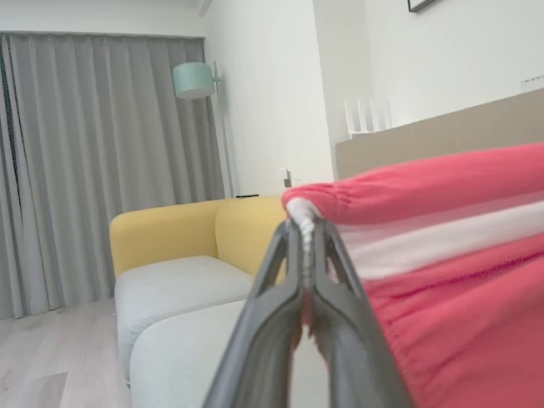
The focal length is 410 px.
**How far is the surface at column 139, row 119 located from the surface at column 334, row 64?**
about 1.99m

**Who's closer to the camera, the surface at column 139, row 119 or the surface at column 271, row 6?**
the surface at column 271, row 6

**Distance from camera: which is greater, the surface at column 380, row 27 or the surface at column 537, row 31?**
the surface at column 380, row 27

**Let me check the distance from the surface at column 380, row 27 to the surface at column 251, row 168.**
about 1.28m

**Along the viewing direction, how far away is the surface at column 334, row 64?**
about 1.77m

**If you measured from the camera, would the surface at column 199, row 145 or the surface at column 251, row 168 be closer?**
the surface at column 251, row 168

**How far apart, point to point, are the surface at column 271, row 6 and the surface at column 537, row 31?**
about 1.39m

